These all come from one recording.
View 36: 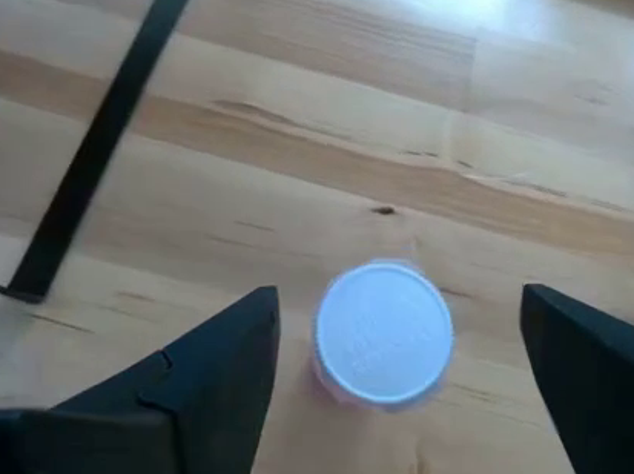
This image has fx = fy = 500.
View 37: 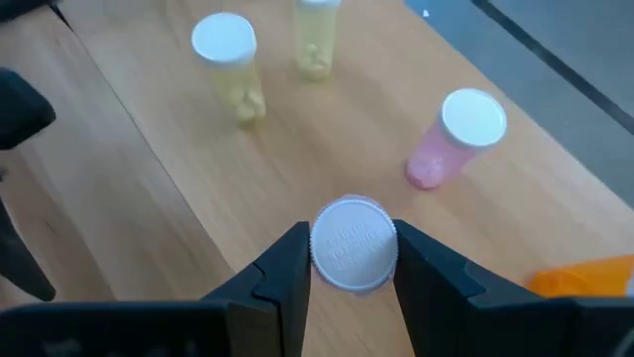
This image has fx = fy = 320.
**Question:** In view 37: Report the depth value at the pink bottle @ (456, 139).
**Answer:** About 123 millimeters.

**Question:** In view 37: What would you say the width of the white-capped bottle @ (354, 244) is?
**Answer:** About 25 millimeters.

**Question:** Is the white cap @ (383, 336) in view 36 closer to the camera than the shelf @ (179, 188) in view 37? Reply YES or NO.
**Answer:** YES.

